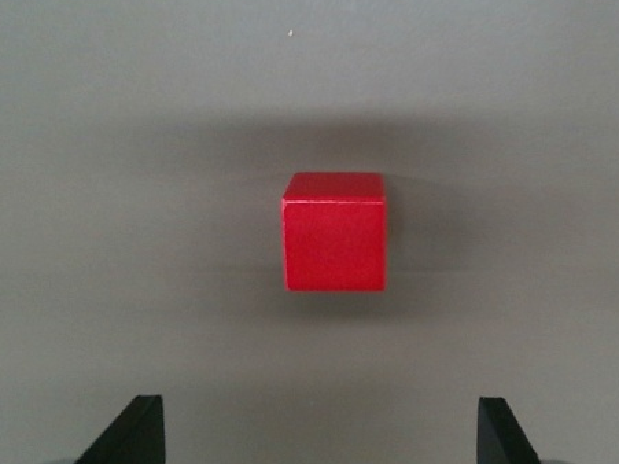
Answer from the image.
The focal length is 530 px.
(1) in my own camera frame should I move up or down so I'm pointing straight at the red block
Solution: Up.
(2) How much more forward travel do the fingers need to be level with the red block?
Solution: ~9.1cm.
